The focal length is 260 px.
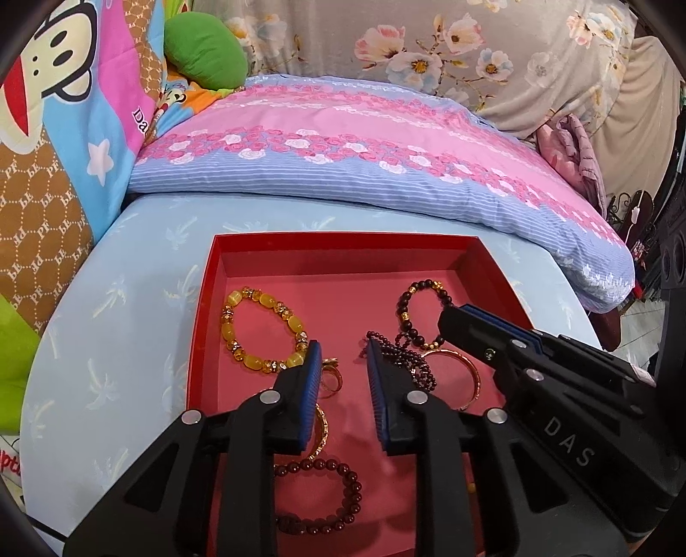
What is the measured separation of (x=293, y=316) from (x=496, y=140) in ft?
3.06

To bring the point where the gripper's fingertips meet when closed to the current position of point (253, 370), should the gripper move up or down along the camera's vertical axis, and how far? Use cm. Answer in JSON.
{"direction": "down", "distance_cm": 3.0}

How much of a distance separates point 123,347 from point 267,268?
14.8 centimetres

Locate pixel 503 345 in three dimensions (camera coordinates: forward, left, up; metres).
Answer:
(0.095, -0.068, -0.029)

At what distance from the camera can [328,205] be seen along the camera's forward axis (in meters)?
0.32

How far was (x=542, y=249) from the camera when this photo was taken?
0.34m

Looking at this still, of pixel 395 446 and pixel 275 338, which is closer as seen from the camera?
pixel 395 446

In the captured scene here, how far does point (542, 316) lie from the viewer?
0.24 metres

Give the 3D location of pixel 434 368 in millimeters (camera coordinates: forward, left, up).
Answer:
(192, -73, -71)

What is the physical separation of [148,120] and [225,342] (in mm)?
409

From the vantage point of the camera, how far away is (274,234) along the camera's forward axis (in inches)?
7.67

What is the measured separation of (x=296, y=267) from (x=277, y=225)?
8.4 cm

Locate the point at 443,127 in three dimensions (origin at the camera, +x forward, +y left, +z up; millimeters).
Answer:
(607, -278, 418)

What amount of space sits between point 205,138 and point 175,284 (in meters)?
0.28

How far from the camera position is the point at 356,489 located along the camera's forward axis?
0.404ft

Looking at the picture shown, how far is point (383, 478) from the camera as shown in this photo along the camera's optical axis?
0.13m

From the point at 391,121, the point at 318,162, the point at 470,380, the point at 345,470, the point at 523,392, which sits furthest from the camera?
the point at 391,121

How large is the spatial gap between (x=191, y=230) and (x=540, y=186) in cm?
73.5

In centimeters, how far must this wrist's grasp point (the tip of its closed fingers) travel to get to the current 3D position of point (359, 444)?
7.7

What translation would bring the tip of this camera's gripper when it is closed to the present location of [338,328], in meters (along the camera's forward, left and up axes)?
(0.073, 0.003, -0.004)

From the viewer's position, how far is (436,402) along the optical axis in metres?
0.07

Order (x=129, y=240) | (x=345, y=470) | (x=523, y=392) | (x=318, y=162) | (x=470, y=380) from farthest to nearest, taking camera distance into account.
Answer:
1. (x=318, y=162)
2. (x=129, y=240)
3. (x=470, y=380)
4. (x=345, y=470)
5. (x=523, y=392)

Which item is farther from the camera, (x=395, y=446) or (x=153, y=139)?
(x=153, y=139)

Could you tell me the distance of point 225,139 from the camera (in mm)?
342

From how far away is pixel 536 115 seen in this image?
2.434ft

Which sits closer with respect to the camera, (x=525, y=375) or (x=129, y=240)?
(x=525, y=375)

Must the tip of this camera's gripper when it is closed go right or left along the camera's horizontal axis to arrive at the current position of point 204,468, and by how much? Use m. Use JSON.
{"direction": "left", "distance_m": 0.038}
